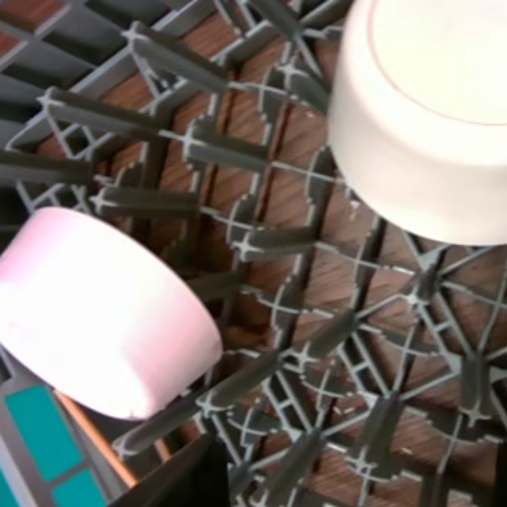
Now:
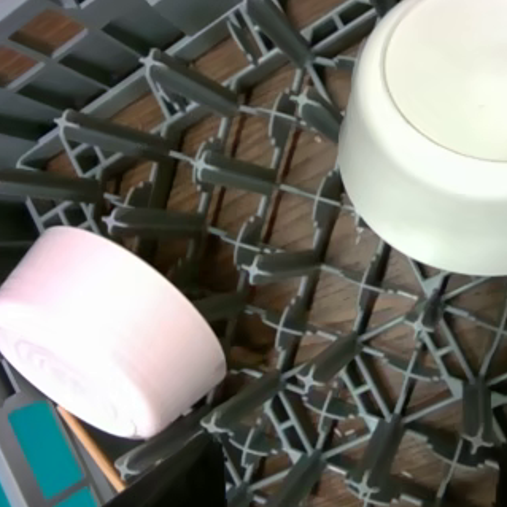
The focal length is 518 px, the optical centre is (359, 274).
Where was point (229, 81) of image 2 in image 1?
[218, 57]
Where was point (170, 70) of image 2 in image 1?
[156, 44]
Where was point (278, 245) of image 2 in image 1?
[273, 223]
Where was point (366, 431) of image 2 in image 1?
[365, 408]
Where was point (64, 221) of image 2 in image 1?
[55, 204]
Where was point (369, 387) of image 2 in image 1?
[367, 364]
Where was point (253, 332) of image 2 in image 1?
[249, 312]
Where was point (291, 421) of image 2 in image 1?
[290, 400]
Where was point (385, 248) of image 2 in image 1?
[380, 223]
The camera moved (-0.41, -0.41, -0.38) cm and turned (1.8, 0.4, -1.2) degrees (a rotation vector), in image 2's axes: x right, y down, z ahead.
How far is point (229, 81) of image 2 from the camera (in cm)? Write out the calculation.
Match in image 1: (218, 57)
Lens distortion: small
With the camera's turn undone = (218, 57) rotated by (-1.8, -0.4, 1.2) degrees = (220, 73)
Shift in x = 220 - 229 = -9 px, too small to triangulate
Depth by eye ~ 29.6 cm
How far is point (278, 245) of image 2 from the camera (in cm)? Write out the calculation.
Match in image 1: (273, 223)
Lens distortion: small
With the camera's turn undone = (273, 223) rotated by (-1.8, -0.4, 1.2) degrees = (270, 238)
Shift in x = 270 - 278 = -8 px, too small to triangulate
Depth by eye ~ 30.5 cm
